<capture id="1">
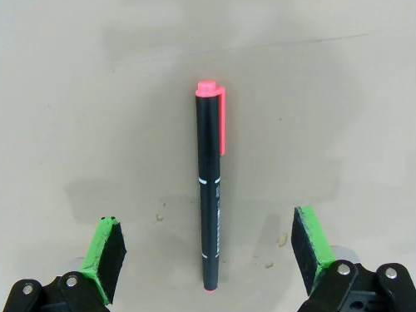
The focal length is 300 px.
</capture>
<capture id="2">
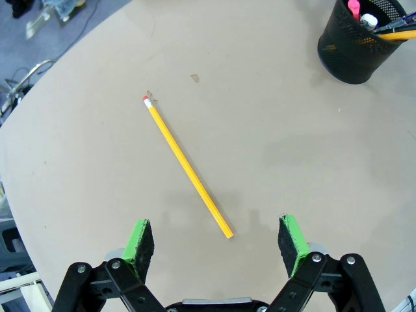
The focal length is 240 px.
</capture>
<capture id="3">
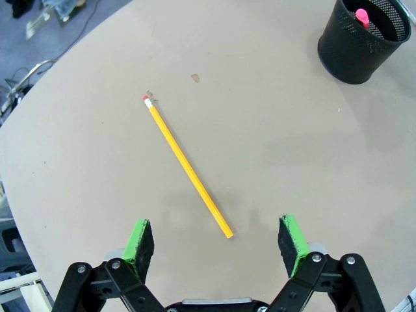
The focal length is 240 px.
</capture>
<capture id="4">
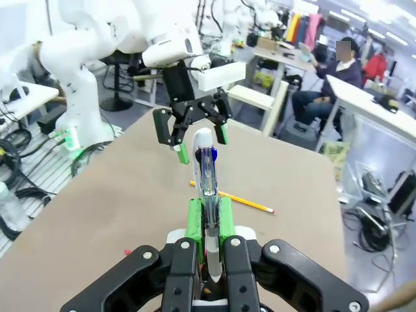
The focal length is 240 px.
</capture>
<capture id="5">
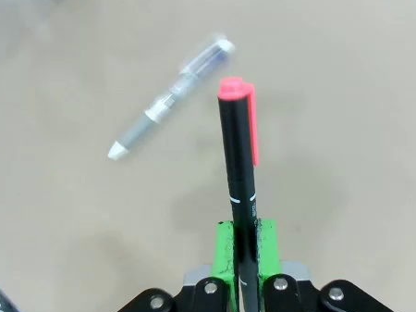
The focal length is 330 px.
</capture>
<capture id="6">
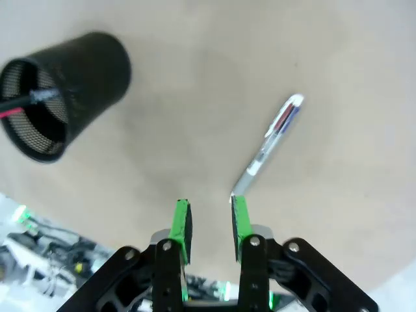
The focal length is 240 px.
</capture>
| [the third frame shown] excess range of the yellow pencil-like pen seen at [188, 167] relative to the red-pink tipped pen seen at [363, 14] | 11.4 cm. |
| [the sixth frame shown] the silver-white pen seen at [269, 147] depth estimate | 22.9 cm. |
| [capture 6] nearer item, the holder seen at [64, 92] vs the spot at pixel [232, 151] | The holder seen at [64, 92]. |
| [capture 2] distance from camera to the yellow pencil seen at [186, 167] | 24.8 cm. |
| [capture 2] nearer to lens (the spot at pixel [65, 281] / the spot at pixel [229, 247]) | The spot at pixel [65, 281]. |
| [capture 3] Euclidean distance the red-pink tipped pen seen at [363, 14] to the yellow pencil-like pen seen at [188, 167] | 22.5 cm. |
